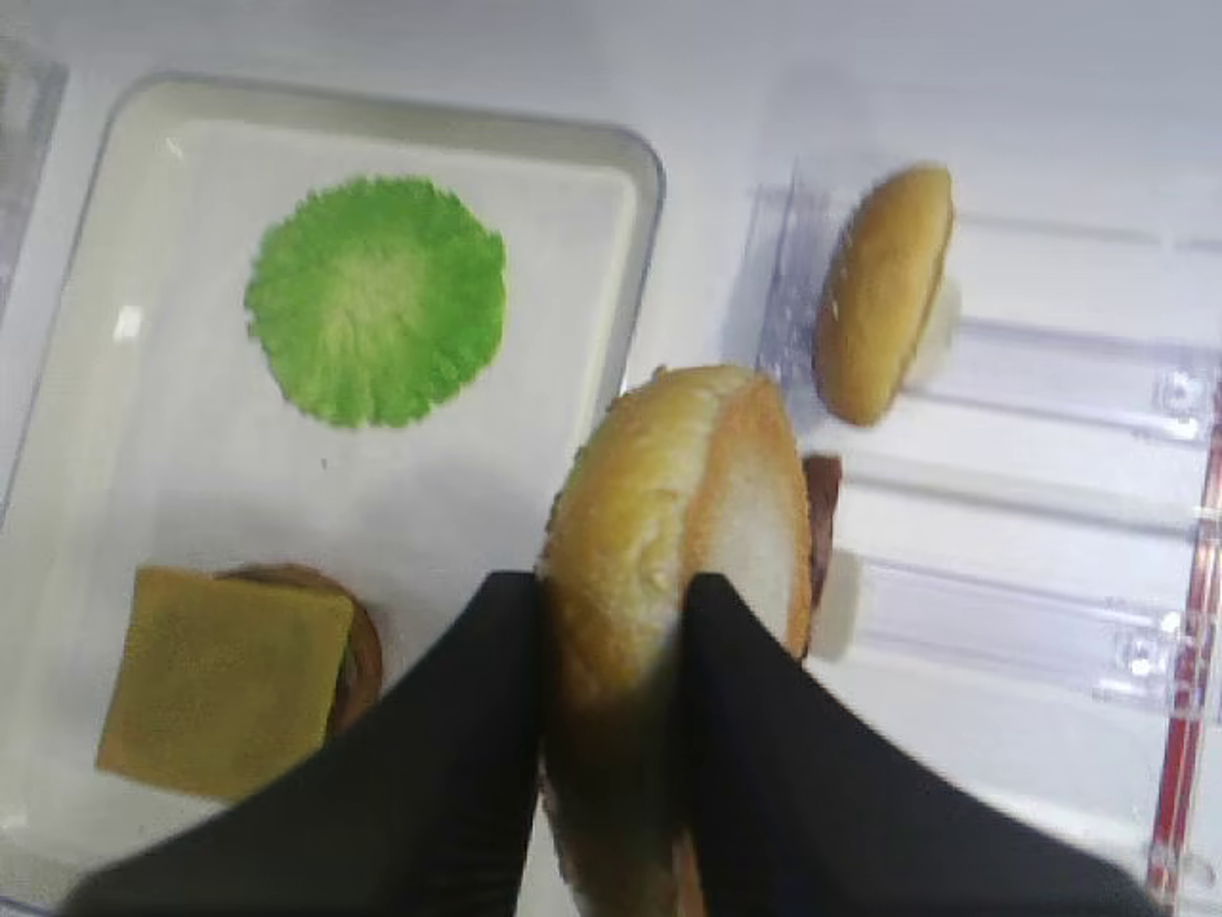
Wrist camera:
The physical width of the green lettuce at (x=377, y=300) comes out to 11.8 cm.
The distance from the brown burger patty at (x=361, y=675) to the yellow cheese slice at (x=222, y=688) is 5.0 cm.
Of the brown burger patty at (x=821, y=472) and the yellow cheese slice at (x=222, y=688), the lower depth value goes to the brown burger patty.
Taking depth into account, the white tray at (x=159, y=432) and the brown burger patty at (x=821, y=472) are 29.4 cm apart.
